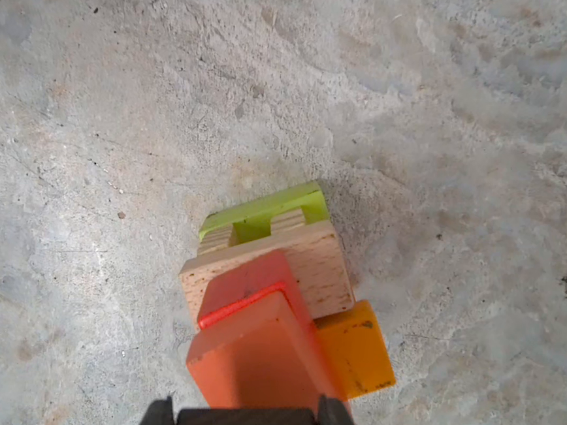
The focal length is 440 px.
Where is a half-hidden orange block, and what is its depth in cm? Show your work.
Location: (350, 335)
Opposite edges: (341, 312), (369, 392)
Size in pixels = √((369 - 341)² + (392 - 312)²) = 85 px
Physical size ≈ 3.1 cm
Depth = focal length × physical size / size in pixels = 440 × 3.1 / 85 = 16.0 cm
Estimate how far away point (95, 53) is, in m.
0.23
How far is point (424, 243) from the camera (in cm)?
23.1
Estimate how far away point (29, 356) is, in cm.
25.1
